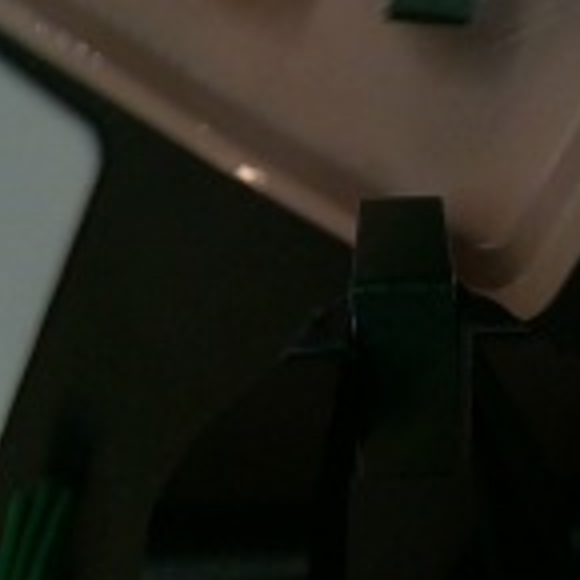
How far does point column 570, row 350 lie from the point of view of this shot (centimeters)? 21.0
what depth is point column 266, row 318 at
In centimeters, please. 21.7
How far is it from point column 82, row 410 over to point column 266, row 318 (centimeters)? 7.3
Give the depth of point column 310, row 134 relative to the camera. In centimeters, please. 19.3
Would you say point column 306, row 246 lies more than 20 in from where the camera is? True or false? false
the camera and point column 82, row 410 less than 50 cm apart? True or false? true
